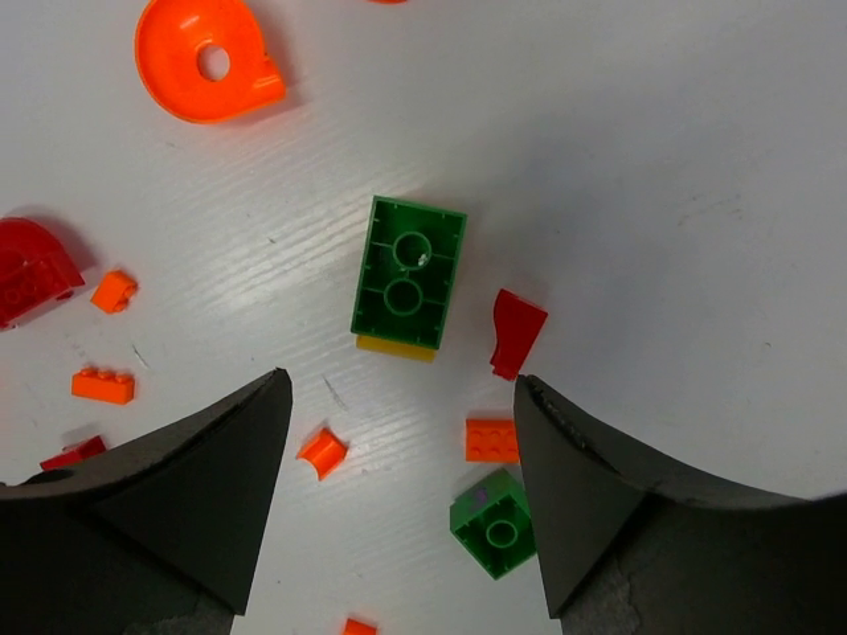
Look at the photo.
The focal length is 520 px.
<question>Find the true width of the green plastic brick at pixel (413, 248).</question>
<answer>Probably around 3.1 cm.</answer>
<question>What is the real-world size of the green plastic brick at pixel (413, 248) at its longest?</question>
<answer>4.7 cm or so.</answer>
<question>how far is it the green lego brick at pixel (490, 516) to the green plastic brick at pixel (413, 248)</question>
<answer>Best guess: 12.0 cm.</answer>
